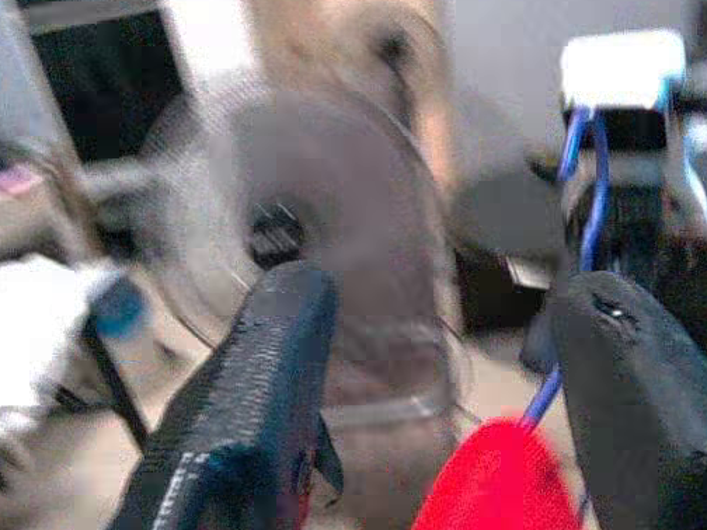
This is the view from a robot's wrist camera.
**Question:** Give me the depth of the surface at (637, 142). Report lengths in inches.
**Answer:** Around 8.8 inches.

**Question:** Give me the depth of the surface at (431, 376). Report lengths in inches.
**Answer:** Around 38.0 inches.

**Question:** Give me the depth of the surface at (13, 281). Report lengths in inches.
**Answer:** Around 34.5 inches.

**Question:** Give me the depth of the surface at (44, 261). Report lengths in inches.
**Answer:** Around 36.6 inches.

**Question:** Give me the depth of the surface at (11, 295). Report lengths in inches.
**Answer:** Around 33.4 inches.

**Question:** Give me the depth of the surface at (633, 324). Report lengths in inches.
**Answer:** Around 2.9 inches.

